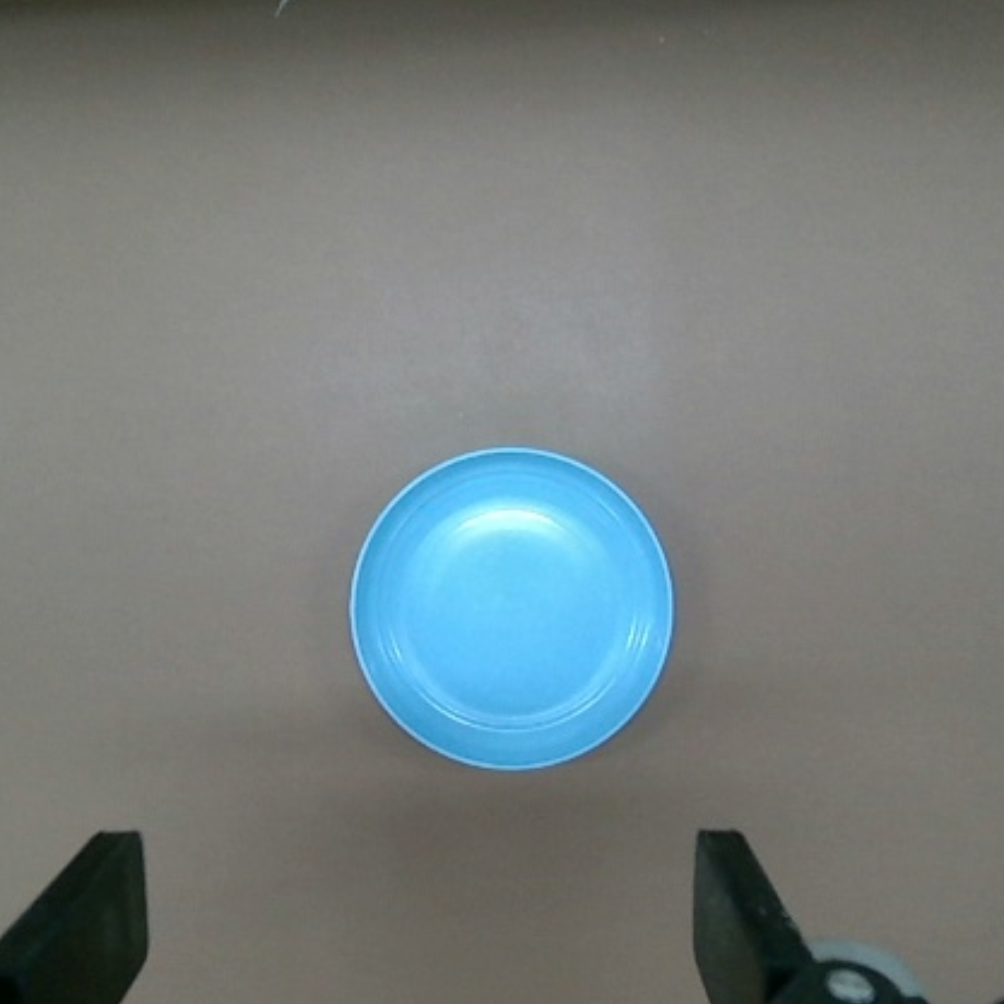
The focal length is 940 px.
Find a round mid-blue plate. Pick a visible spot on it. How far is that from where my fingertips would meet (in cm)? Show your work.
Where the fingertips would meet: at (423, 852), depth ≈ 16.4 cm
Round mid-blue plate: at (514, 583), depth ≈ 58.9 cm
Ahead = object depth - fingertip depth = 58.9 - 16.4 = 42.5 cm
Right of the fingertips ≈ 3.1 cm
Down from the fingertips ≈ -0.9 cm
Total distance = √(ahead² + right² + down²) = √(42.5² + 3.1² + (-0.9)²) = 42.6 cm
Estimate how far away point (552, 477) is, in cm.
58.1
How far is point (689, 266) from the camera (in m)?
0.59
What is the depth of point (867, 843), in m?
0.59
